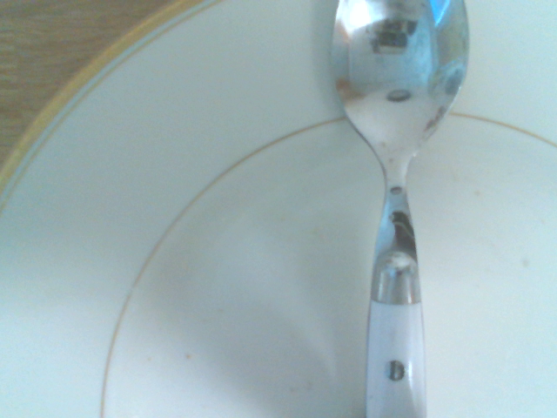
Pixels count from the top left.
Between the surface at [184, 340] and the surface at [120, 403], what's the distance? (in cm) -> Around 2.7 centimetres.
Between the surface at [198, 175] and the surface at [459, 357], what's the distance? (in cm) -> Around 9.6 centimetres.
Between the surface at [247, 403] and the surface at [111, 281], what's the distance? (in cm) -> Around 5.6 centimetres.
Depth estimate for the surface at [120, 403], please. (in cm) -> Around 16.2 centimetres.
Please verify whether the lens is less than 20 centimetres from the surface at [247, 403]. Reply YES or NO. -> YES.
